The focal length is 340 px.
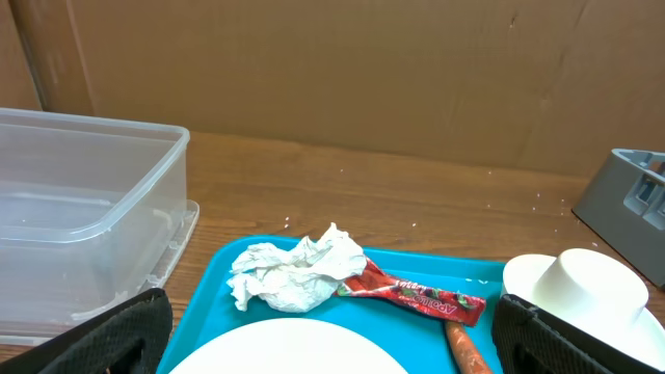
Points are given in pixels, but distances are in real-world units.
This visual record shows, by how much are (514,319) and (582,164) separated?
687mm

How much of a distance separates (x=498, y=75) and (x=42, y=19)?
738 millimetres

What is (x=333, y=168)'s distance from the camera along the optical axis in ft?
1.782

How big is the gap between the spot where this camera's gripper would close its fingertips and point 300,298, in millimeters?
192

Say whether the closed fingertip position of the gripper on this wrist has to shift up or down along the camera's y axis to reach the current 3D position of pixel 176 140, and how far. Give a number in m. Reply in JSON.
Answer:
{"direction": "up", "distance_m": 0.082}

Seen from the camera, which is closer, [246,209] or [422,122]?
[246,209]

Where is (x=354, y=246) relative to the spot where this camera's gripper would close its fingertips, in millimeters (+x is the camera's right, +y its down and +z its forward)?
(19, 16, 189)

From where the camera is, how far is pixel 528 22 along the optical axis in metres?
0.509

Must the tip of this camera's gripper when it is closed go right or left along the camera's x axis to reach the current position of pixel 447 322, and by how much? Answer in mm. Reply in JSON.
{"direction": "right", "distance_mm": 98}

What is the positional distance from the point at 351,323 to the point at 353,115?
1.282 feet

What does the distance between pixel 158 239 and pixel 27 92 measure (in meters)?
0.493

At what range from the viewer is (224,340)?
0.233 m

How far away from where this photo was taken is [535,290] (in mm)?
281

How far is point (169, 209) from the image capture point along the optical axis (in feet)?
1.085

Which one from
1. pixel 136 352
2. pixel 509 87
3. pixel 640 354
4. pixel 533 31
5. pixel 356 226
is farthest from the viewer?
pixel 509 87

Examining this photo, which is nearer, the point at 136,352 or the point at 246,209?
the point at 136,352

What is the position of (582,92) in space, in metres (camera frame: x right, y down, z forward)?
(0.417, -0.160, 0.560)

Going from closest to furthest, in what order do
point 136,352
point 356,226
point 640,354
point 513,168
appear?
point 136,352 → point 640,354 → point 356,226 → point 513,168

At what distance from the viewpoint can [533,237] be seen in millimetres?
440

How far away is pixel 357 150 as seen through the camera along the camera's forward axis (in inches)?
24.29

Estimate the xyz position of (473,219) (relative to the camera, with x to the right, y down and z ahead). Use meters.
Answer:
(0.190, 0.043, 0.460)

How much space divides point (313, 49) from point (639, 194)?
490 mm

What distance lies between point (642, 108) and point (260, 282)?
690 millimetres

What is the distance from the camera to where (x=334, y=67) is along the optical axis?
55.3 centimetres

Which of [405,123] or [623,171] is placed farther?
[405,123]

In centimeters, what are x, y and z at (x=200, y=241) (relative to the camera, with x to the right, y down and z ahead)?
(-14.3, 5.7, 35.9)

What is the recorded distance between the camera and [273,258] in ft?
0.934
